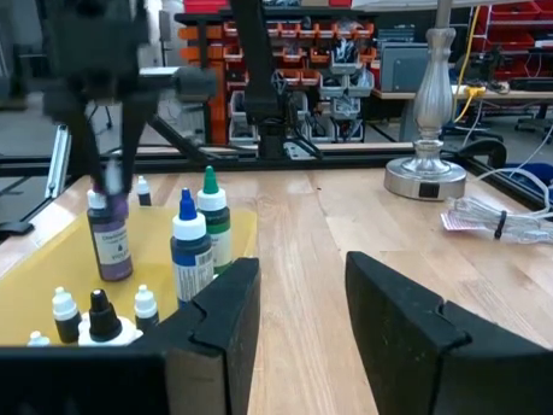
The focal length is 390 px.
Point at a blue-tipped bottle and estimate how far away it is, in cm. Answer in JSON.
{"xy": [189, 241], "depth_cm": 31.3}
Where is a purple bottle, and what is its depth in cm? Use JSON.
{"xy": [107, 217], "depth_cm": 37.6}
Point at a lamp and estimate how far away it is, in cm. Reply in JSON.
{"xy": [423, 177], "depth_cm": 59.3}
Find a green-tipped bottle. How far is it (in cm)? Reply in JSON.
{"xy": [211, 198], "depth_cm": 36.3}
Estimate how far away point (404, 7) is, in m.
0.57
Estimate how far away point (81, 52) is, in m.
0.28
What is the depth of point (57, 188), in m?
0.64
